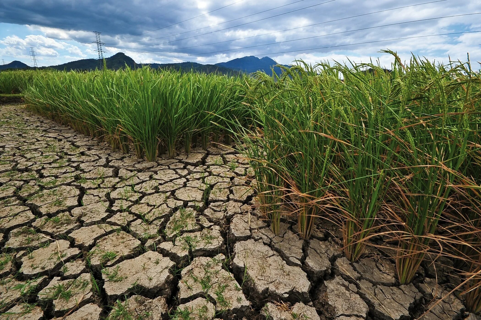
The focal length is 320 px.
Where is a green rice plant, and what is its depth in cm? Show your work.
Position in the image: (427, 156)
Edge pixels: (410, 281), (436, 68)
Span in pixels = √((436 - 410)² + (281 - 68)²) = 215 px
Physical span ≈ 90.0 cm
Depth = focal length · physical span / span in pixels = 320 · 90.0 / 215 = 134.0 cm
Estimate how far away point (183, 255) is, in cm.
162.9
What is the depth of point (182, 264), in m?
1.590
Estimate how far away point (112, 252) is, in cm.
165.2
